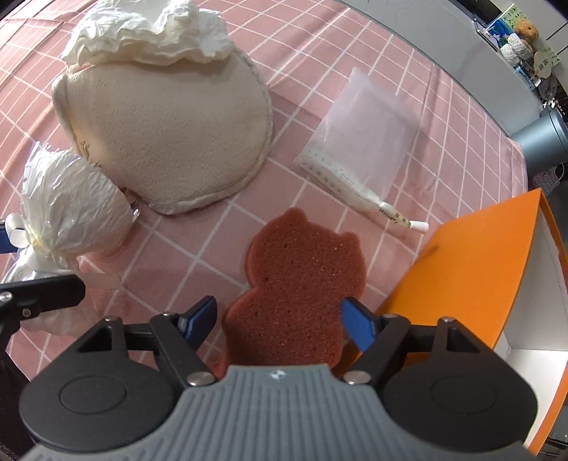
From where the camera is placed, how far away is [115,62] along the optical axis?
10.4 cm

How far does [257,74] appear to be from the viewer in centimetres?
16.8

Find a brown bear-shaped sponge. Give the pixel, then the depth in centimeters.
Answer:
[306,273], 15.5 centimeters

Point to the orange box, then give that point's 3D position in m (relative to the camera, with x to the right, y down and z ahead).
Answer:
[472, 269], at (0.119, 0.019, 0.133)

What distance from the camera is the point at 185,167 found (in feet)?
0.51

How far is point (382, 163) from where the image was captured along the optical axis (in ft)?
0.69

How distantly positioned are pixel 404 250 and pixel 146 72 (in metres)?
0.23

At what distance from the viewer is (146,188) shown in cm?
15.4

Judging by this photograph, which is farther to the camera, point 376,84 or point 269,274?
point 376,84

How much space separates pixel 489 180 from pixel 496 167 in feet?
0.15

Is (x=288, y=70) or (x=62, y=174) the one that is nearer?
(x=62, y=174)

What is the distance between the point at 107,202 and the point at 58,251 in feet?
0.14

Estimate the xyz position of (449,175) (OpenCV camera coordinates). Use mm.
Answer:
(186, -71, 244)

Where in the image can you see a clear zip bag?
[369, 120]

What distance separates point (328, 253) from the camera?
16.0 cm

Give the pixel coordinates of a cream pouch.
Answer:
[166,131]

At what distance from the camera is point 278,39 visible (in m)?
0.23

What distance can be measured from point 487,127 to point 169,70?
1.398ft

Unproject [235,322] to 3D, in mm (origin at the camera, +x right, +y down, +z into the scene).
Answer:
(-25, 48, 146)

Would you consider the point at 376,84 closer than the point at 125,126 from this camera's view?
No

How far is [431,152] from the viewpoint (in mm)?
245
